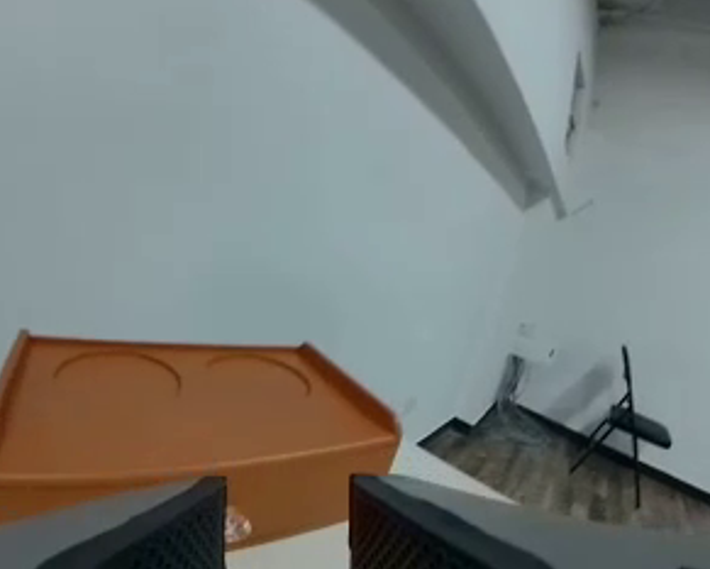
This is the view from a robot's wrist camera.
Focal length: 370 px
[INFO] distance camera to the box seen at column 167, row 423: 0.179 m.
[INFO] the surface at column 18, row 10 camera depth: 0.225 m.
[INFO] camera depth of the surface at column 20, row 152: 0.274 m.
